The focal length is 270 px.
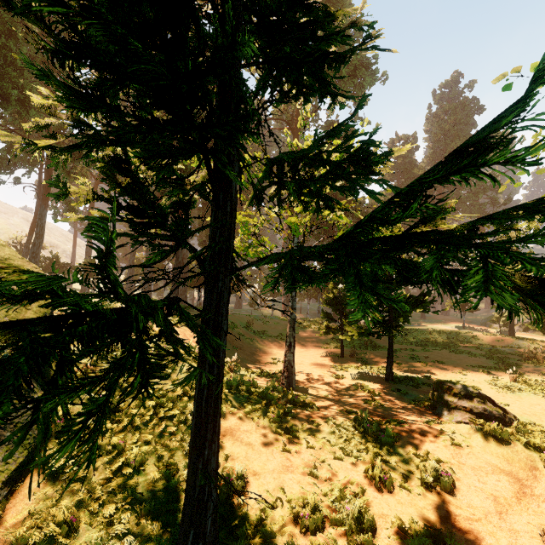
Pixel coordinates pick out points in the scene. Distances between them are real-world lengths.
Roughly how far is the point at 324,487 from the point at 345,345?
64.2 ft

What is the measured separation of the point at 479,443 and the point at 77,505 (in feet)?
28.7

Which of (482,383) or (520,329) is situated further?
(520,329)

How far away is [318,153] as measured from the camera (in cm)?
539

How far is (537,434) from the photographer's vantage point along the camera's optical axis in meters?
8.95

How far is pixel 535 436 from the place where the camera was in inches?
353

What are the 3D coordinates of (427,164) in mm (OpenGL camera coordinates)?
(35039, 24287, -61438)

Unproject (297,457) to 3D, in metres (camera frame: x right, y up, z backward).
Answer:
(0.61, -4.49, -6.61)

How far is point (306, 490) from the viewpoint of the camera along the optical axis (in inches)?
224

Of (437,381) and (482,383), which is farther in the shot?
(482,383)

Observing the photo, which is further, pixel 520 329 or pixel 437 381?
pixel 520 329

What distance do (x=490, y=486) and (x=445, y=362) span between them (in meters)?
15.7

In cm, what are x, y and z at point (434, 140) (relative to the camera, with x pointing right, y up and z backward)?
(3330, 2701, -5594)

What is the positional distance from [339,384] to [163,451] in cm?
962

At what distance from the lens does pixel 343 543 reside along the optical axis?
15.0 ft

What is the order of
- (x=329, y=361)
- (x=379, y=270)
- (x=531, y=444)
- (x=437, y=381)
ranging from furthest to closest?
(x=329, y=361) → (x=437, y=381) → (x=531, y=444) → (x=379, y=270)

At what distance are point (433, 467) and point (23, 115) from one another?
2905cm

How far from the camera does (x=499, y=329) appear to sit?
3956cm

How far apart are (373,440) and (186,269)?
28.9 meters

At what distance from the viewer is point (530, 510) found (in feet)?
17.3

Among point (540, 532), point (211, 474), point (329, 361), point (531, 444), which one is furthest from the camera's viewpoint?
point (329, 361)

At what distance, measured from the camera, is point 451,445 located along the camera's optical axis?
6.91 m

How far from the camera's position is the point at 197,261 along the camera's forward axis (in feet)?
15.1
